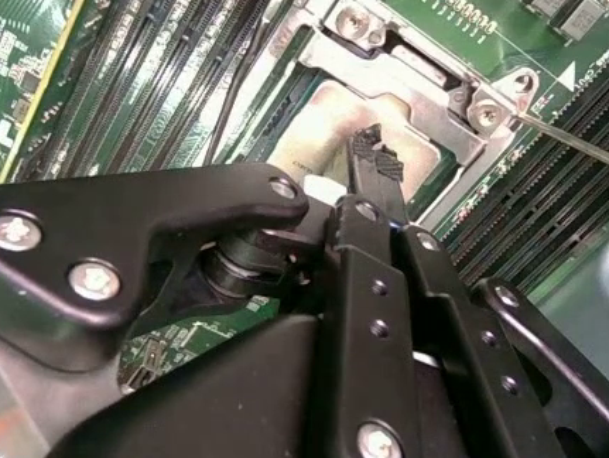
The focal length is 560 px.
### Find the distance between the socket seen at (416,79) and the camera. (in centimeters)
Around 14.7 centimeters

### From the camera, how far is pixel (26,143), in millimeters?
Around 138 millimeters

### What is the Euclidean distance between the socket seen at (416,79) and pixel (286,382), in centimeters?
Around 9.8 centimeters

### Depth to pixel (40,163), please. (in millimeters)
Around 165 millimeters

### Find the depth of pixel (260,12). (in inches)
Around 5.7 inches

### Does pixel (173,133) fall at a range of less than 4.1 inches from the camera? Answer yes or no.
No

